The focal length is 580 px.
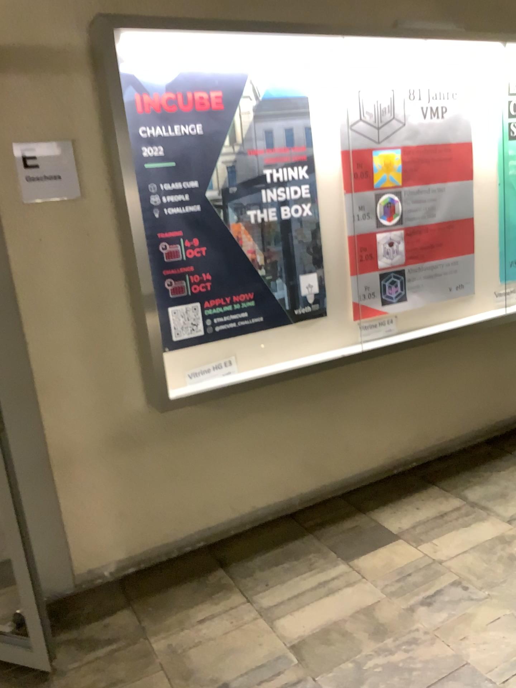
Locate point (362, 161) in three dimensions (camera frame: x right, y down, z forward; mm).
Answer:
(507, -838, 2758)

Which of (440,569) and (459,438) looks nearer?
(440,569)

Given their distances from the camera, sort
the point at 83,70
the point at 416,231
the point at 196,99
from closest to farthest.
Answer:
the point at 83,70 → the point at 196,99 → the point at 416,231

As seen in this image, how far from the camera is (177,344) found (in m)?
2.47

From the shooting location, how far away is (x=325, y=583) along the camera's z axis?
233cm

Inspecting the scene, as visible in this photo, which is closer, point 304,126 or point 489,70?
point 304,126

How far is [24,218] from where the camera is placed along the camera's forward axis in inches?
84.4

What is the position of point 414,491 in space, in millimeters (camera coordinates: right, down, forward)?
(808, 799, 2965)

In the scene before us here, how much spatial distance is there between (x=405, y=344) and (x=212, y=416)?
3.69 feet

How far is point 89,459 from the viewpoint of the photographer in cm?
240

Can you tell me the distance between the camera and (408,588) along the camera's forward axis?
2.25 metres

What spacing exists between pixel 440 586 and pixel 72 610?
57.8 inches

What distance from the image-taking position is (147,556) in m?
2.59

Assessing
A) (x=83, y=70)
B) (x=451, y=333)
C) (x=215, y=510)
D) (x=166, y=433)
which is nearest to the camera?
(x=83, y=70)

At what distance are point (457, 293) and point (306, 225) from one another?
3.42ft

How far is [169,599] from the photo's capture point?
91.7 inches

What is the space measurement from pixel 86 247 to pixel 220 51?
92 centimetres

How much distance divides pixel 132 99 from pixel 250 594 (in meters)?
2.00

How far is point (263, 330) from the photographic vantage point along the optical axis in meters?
2.65

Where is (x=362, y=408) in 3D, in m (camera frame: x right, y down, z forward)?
(0.56, 0.38, 3.04)

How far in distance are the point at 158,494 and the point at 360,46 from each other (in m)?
2.16

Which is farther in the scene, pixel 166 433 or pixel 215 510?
pixel 215 510

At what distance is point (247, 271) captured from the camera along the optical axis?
2566mm
